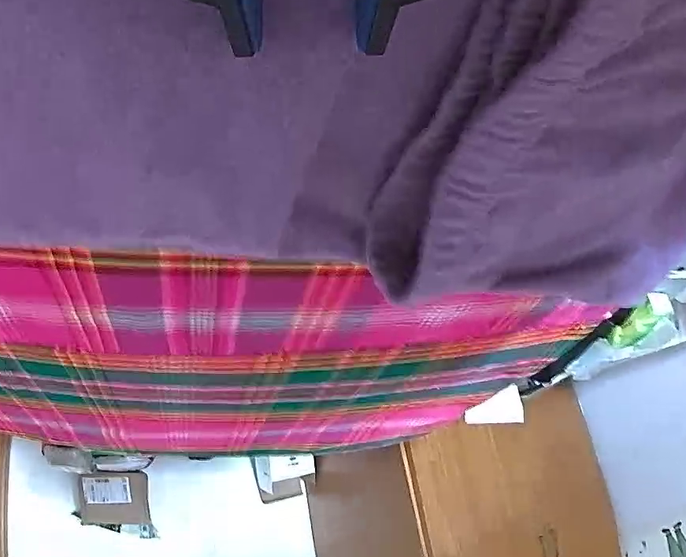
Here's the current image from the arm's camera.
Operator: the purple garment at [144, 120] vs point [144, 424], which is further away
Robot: Point [144, 424], by depth.
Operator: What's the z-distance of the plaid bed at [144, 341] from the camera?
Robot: Approximately 294 mm.
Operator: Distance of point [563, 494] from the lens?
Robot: Close to 1313 mm.
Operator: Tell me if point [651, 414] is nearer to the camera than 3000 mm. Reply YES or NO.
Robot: YES
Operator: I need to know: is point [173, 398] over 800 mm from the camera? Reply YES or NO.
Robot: NO
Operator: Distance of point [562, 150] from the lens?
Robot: 169 mm.
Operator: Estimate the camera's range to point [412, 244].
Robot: Approximately 191 mm.
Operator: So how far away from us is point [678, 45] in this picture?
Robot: 133 mm from the camera.
